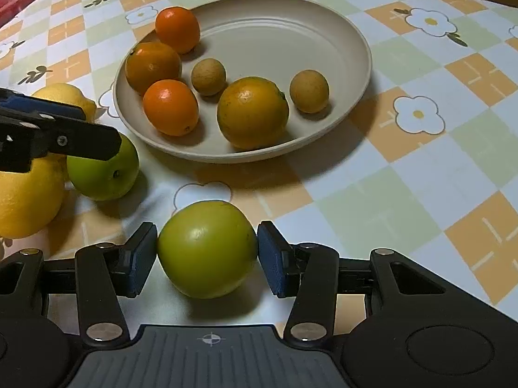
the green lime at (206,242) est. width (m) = 0.040
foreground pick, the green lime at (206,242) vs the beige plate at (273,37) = green lime
